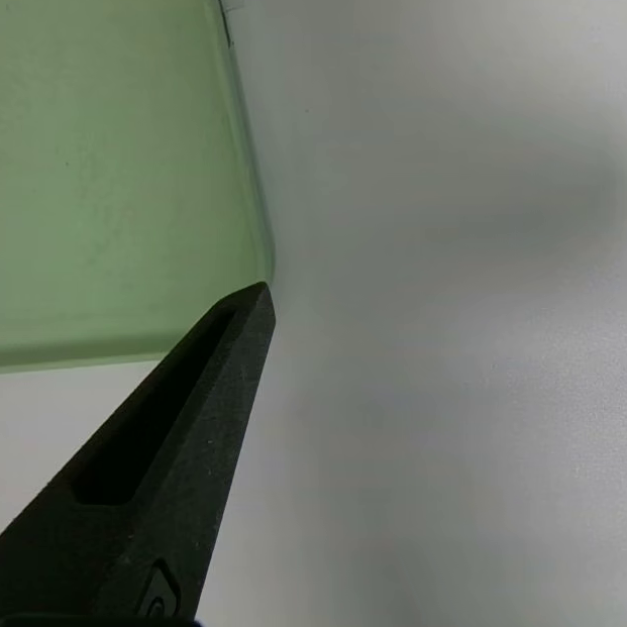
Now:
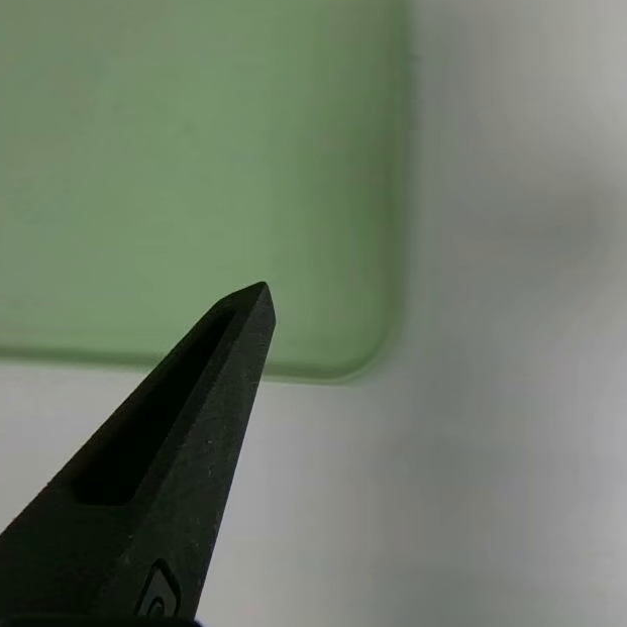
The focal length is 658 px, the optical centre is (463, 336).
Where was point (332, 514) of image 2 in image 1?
[245, 499]
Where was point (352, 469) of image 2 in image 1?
[255, 447]
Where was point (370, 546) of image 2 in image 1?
[295, 528]
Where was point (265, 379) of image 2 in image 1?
[128, 360]
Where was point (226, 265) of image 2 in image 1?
[45, 230]
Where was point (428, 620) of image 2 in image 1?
[377, 595]
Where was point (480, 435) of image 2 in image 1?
[392, 385]
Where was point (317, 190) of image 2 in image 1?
[129, 116]
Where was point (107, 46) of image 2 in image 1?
out of view
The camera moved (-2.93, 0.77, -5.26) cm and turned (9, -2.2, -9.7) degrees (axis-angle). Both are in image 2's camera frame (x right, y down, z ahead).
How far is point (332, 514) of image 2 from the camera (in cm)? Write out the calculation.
Match in image 1: (245, 499)
Lens distortion: small
With the camera's turn undone = (245, 499) rotated by (-9, 2.2, 9.7) degrees = (229, 571)
Disparity in x = 229 - 332 = -103 px
Pixels from centre = 229 - 463 = -234 px
Depth = (focal length × move right - pixels from centre × move ahead) / disparity = (658 × (-2.93) - (-234) × (-5.26)) / (-103) = (-1927.94 - 1230.84) / (-103) = -3158.78 / (-103) = 30.7 cm
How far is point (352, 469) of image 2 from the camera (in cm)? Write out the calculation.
Match in image 1: (255, 447)
Lens distortion: small
With the camera's turn undone = (255, 447) rotated by (-9, 2.2, 9.7) degrees = (251, 518)
Disparity in x = 251 - 352 = -101 px
Pixels from centre = 251 - 463 = -212 px
Depth = (focal length × move right - pixels from centre × move ahead) / disparity = (658 × (-2.93) - (-212) × (-5.26)) / (-101) = (-1927.94 - 1115.12) / (-101) = -3043.06 / (-101) = 30.1 cm
